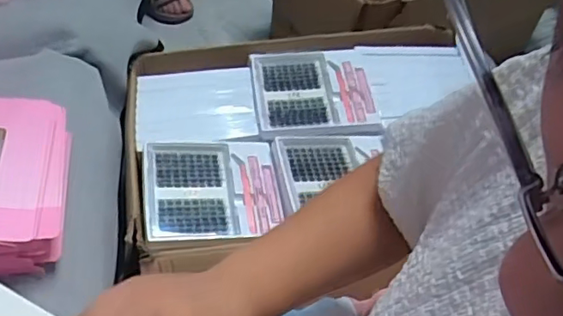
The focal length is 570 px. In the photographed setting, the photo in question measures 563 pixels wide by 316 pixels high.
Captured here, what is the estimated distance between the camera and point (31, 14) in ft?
2.530

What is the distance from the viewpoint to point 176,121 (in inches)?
32.18

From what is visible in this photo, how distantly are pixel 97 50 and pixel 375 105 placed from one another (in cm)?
40.0

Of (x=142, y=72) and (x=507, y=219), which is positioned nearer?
(x=507, y=219)

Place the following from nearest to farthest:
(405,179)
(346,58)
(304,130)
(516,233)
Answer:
(516,233)
(405,179)
(304,130)
(346,58)

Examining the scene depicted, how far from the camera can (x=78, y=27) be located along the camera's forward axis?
29.16 inches

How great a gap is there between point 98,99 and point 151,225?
0.690ft

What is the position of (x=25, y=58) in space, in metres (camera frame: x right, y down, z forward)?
(-0.332, -0.128, 0.741)

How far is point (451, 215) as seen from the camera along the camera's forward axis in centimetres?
32.2

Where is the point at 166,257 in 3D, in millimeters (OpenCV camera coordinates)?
(-137, 118, 680)

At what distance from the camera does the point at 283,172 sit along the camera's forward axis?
779 millimetres

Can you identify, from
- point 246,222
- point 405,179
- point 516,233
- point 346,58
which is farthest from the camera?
point 346,58

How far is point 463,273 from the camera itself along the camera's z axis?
0.289m

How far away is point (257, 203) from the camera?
759mm

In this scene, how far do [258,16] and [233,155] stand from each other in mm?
748

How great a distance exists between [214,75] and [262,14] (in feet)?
2.055

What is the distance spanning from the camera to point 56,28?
0.769 m

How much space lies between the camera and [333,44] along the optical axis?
904 mm

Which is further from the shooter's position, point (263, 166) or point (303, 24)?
point (303, 24)

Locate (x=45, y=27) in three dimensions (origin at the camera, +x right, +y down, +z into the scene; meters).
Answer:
(-0.317, -0.175, 0.768)

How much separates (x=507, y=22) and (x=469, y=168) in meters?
1.031

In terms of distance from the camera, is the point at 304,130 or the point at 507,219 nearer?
the point at 507,219

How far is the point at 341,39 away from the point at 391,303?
643mm
